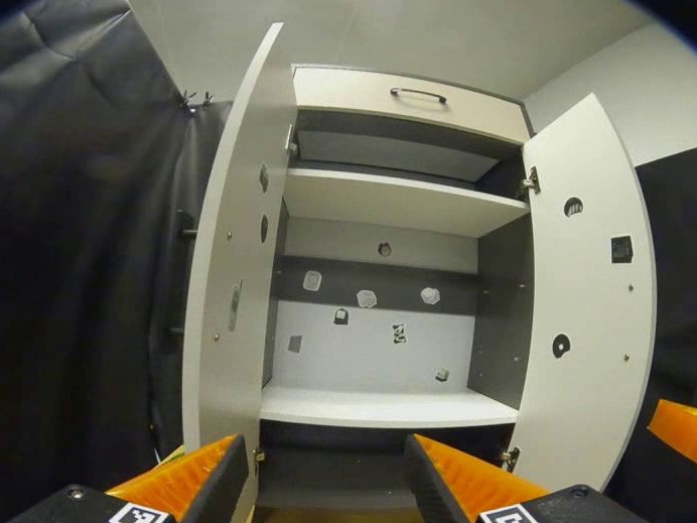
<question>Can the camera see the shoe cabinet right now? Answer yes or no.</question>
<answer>Yes</answer>
